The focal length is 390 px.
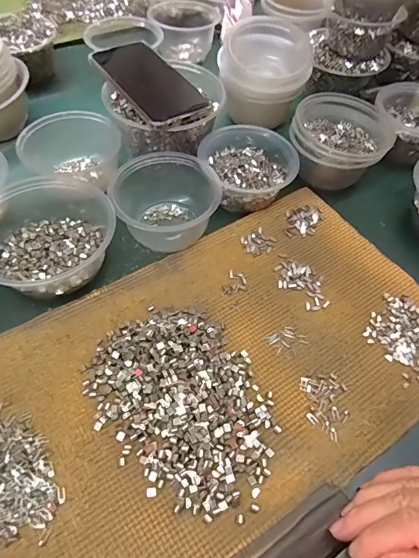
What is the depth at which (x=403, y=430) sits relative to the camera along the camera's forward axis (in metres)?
0.327

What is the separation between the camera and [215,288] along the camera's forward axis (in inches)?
15.78

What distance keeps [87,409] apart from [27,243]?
0.188 metres

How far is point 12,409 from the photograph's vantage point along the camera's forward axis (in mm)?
322

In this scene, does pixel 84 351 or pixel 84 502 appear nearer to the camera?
pixel 84 502

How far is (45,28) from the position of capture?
0.573 m

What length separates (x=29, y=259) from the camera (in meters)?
0.394

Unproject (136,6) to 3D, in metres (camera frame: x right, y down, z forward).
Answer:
(-0.133, -0.500, 0.720)

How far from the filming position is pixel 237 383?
341 millimetres

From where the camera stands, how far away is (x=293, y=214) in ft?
1.508

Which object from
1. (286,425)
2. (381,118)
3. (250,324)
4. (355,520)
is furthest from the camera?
(381,118)

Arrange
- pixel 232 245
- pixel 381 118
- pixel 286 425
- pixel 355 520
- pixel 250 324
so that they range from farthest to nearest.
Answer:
pixel 381 118, pixel 232 245, pixel 250 324, pixel 286 425, pixel 355 520

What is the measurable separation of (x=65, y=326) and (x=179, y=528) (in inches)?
7.75

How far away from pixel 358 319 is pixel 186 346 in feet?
0.563

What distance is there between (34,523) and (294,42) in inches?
23.51

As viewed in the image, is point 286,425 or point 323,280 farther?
point 323,280

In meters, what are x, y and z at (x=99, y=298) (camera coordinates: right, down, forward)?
(-0.109, 0.020, 0.389)

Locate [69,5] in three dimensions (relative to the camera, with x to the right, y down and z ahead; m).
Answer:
(-0.254, -0.495, 0.711)

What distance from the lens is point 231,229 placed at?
44.7 cm

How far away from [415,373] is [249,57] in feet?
1.539

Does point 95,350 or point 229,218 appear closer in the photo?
point 95,350

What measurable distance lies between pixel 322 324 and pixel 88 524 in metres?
0.258

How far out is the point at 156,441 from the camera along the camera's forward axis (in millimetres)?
308
